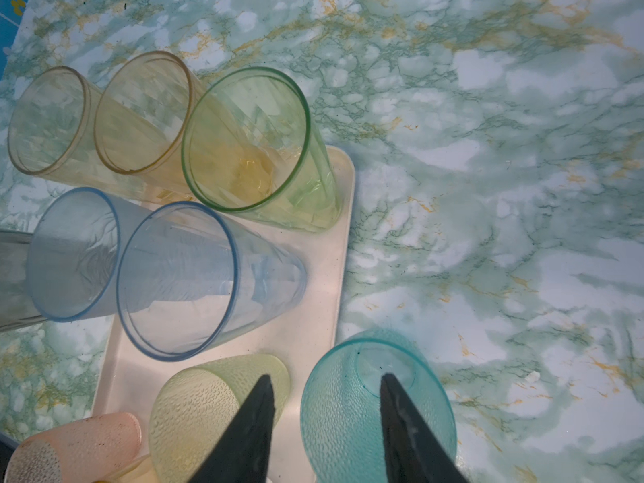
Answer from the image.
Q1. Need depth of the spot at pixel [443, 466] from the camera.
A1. 6.1 centimetres

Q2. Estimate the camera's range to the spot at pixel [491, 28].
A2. 27.3 centimetres

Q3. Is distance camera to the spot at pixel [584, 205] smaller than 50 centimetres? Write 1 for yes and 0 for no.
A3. 1

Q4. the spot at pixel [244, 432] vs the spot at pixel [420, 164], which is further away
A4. The spot at pixel [420, 164]

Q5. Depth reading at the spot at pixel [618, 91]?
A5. 23.8 centimetres

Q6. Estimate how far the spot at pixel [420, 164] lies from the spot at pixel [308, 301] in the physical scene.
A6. 16.9 centimetres

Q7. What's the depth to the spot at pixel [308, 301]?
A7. 27.4 centimetres

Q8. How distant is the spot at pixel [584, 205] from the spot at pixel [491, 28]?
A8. 18.6 centimetres

